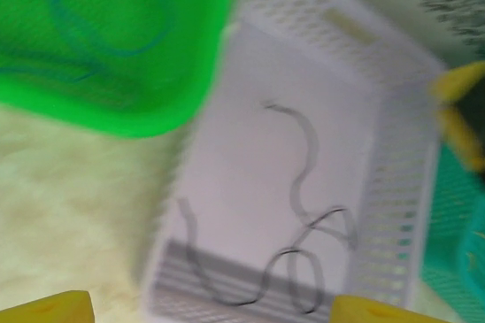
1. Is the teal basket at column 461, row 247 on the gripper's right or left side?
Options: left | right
right
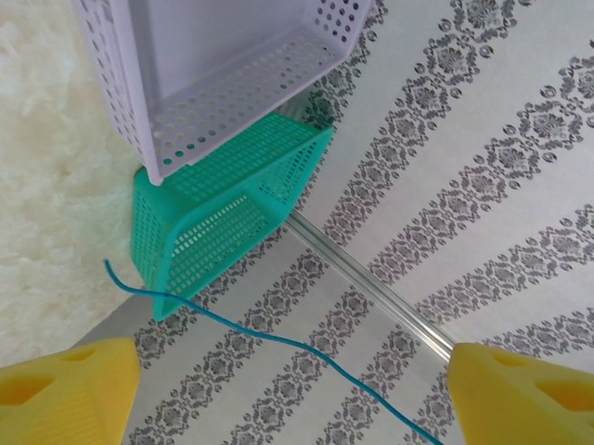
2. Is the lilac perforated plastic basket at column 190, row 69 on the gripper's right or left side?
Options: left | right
left
